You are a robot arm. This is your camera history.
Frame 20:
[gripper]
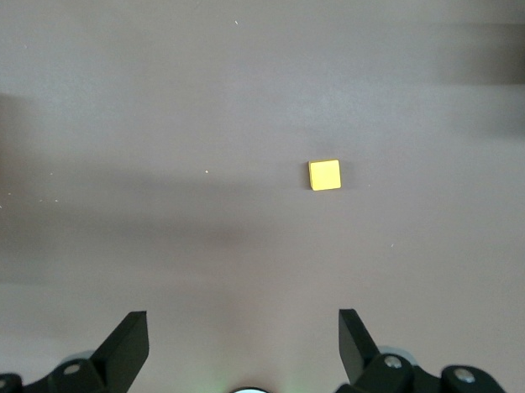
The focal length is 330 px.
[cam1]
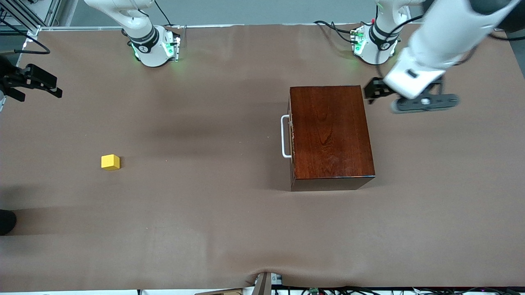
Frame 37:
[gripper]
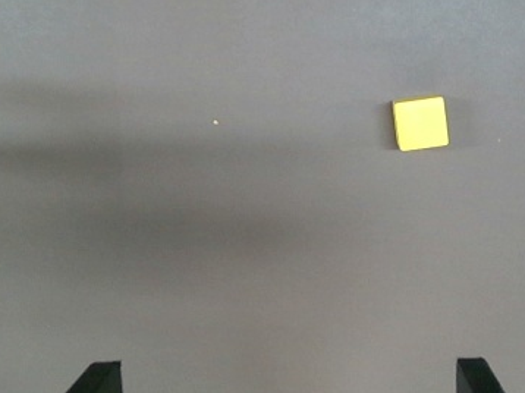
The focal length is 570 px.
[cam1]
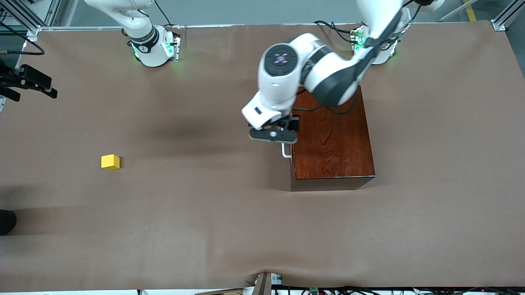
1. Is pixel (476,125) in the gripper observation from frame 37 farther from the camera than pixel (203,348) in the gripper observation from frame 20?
no
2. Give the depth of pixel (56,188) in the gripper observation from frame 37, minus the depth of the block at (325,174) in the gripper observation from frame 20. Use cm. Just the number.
12.0
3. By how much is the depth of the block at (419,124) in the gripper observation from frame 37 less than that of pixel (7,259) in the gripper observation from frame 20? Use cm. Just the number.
13.8
